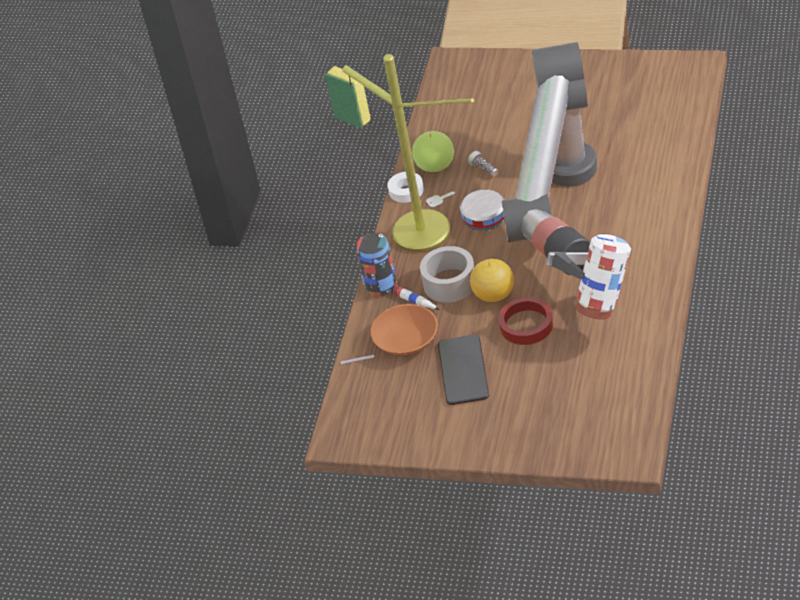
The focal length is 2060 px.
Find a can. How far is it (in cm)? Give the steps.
Location: (482, 210)
Opposite edges: (461, 210), (502, 210)
Size in the image = 502 − 461 = 41 px
Physical size ≈ 7.7 cm
Distance from the camera = focal length × physical size / size in the image = 2060 × 7.7 / 41 = 386.9 cm
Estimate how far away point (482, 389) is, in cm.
357.0
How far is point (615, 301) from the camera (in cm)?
356.2
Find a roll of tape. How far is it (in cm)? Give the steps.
Location: (527, 335)
Opposite edges: (499, 321), (552, 321)
Size in the image = 552 − 499 = 53 px
Physical size ≈ 9.4 cm
Distance from the camera = focal length × physical size / size in the image = 2060 × 9.4 / 53 = 365.4 cm
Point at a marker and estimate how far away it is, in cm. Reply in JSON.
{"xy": [413, 297], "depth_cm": 374.6}
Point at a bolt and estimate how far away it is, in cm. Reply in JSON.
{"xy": [480, 162], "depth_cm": 397.5}
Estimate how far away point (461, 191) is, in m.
3.955
